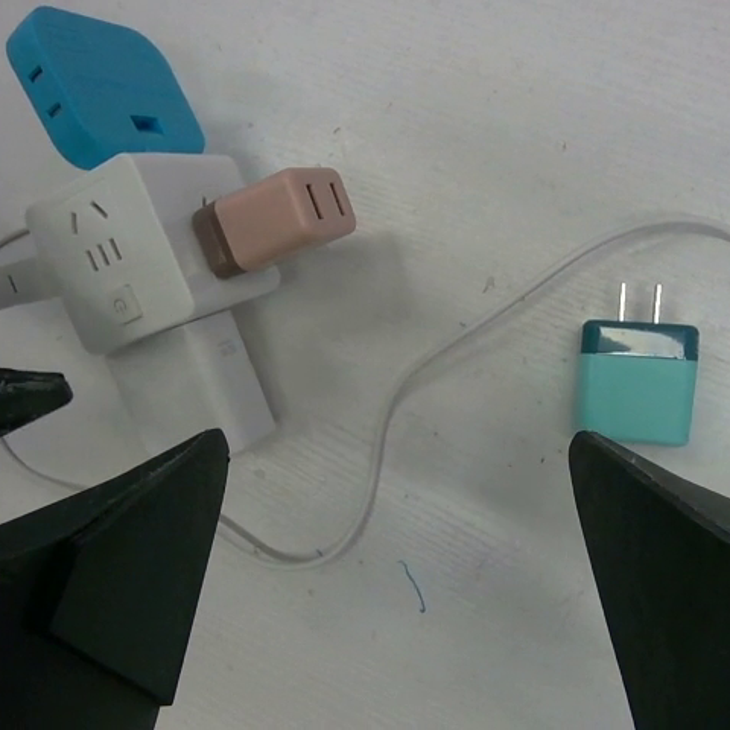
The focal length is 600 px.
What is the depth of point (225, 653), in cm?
28.0
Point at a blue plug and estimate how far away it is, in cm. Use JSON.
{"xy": [105, 95], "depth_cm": 21.4}
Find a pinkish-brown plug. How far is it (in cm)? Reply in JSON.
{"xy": [294, 212], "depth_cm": 19.6}
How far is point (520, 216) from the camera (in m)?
0.253
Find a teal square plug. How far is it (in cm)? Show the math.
Location: (639, 365)
Edge pixels: (581, 358), (696, 368)
Size in pixels = √((696 − 581)² + (368 − 358)²) = 115 px
Real size ≈ 4.0 cm
Depth = focal length × real size / size in pixels = 600 × 4.0 / 115 = 20.9 cm
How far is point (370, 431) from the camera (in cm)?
26.6
